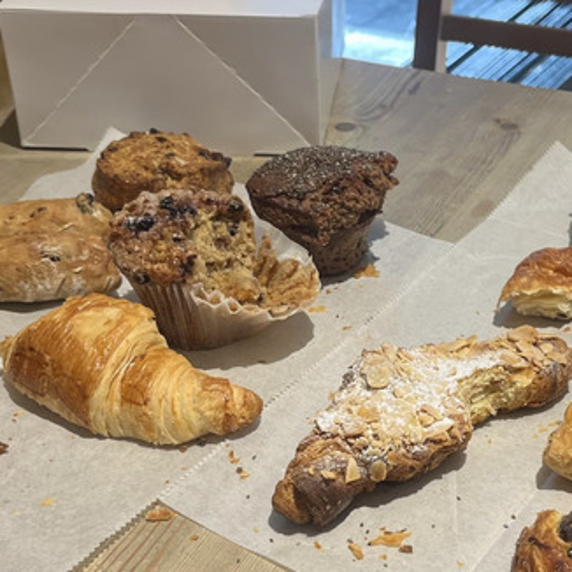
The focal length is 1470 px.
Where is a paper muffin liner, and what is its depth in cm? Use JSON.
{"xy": [228, 313], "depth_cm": 71.3}
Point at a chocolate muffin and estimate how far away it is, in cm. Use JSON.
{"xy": [325, 200], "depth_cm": 75.5}
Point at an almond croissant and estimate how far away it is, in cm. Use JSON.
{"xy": [413, 414], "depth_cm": 64.4}
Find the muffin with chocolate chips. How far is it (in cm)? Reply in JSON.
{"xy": [206, 267], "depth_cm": 72.3}
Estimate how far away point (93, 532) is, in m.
0.63
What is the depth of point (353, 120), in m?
0.95
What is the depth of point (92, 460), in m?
0.67
